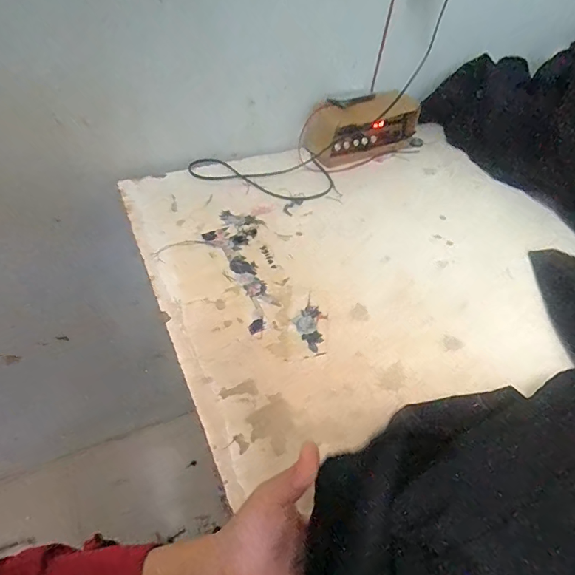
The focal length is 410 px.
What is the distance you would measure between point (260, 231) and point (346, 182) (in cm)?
18.4

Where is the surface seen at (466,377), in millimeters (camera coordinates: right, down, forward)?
(190, 95, 440)

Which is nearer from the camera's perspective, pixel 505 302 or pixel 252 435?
pixel 252 435

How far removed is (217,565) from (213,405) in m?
0.152

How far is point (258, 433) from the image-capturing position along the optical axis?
0.383 m

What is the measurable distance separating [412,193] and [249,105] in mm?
287

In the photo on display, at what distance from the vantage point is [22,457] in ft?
3.160

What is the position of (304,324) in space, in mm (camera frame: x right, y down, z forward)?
(19, 42, 473)

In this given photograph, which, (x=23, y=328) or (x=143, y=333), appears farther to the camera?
(x=143, y=333)

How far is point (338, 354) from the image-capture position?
0.447 metres

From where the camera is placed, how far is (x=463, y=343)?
1.537ft

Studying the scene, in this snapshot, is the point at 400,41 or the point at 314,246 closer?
the point at 314,246

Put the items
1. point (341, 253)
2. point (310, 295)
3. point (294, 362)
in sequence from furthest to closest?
point (341, 253) → point (310, 295) → point (294, 362)

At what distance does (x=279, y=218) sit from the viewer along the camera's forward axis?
0.602 meters

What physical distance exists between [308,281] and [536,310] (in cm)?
27.6

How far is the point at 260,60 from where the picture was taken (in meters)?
0.556

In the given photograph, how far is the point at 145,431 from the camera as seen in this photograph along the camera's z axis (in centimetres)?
108.0

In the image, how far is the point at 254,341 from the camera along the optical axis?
45.2cm

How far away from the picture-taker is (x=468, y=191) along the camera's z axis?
0.661 meters

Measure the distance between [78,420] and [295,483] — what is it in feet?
2.942

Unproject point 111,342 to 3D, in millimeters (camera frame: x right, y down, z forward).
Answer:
(-362, 114, 856)

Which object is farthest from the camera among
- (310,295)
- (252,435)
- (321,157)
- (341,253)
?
(321,157)
